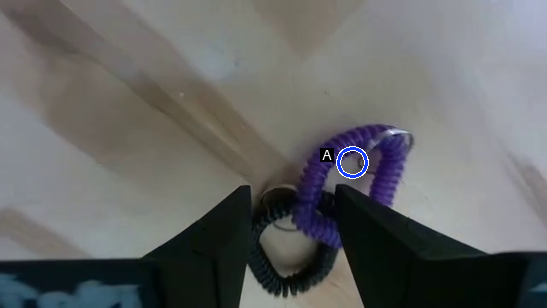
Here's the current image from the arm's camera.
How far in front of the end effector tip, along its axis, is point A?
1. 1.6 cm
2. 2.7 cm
1.
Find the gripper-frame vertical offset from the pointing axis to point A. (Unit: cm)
up: 0.8 cm
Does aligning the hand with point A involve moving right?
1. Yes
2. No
1.
